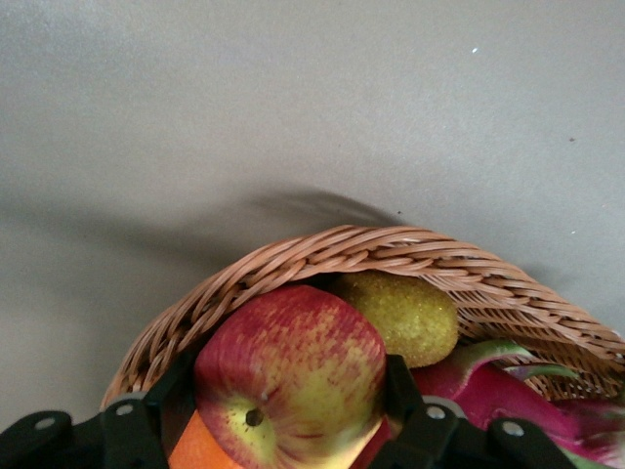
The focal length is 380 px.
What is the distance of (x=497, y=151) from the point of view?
21.9 cm

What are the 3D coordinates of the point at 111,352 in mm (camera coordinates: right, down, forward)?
(-121, 67, 222)

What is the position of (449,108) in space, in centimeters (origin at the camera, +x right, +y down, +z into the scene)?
(7.3, -7.1, 20.6)

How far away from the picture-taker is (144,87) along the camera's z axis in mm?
180

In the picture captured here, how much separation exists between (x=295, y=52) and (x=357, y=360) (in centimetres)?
14.6

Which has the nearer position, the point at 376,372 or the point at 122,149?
the point at 376,372

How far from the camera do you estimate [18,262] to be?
7.76 inches

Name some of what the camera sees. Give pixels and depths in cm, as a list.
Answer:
- apple (289, 376): 11.7 cm
- yellow-green fruit (405, 318): 16.8 cm

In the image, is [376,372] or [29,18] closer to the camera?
[376,372]

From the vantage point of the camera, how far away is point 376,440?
16.6 cm

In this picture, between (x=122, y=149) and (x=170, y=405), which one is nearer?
(x=170, y=405)

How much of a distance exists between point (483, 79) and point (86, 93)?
20.2 cm

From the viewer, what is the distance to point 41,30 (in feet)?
0.55

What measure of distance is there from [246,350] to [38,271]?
0.487 ft

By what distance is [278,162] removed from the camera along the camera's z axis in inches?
7.93

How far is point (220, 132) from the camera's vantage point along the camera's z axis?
19.2 centimetres

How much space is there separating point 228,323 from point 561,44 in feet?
0.73

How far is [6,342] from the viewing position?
0.21 m
